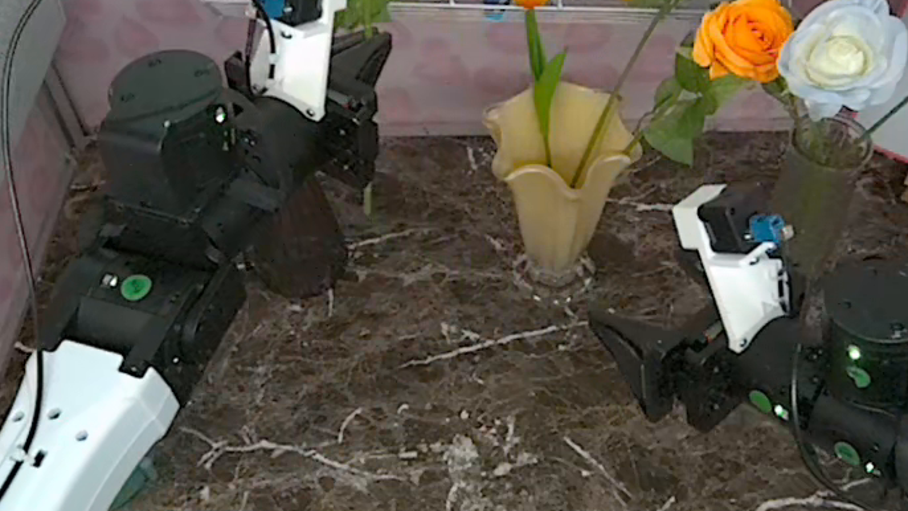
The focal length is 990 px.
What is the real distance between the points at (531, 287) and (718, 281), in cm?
51.2
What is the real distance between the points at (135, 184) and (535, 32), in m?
0.511
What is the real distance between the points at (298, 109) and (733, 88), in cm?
34.9
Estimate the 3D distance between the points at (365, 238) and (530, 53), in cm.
32.5
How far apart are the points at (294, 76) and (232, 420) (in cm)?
51.4
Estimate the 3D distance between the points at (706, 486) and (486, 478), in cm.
20.8
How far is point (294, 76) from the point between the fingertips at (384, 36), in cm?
10.6
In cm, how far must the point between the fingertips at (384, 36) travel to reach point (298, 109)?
10.8
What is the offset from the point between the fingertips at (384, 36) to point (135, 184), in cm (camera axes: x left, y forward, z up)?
10.5, -17.6, -10.6
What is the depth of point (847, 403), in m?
0.512
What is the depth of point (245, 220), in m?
0.561
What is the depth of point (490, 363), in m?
1.025
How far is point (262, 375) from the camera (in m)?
1.023
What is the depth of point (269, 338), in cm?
104.4
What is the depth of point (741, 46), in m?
0.735
